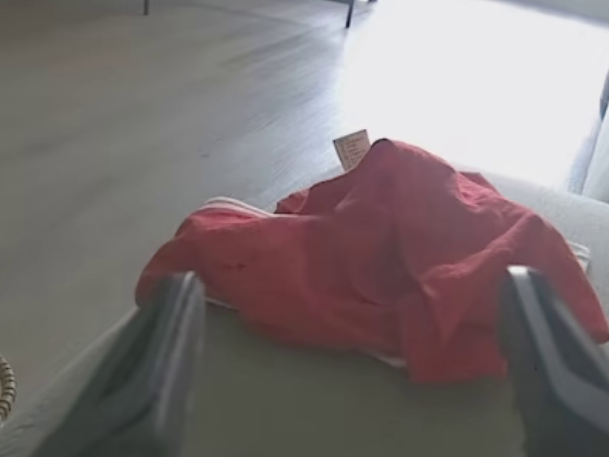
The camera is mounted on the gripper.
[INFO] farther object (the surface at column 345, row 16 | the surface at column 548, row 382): surface at column 345, row 16
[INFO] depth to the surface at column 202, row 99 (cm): 172.2
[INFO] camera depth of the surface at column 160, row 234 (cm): 119.6
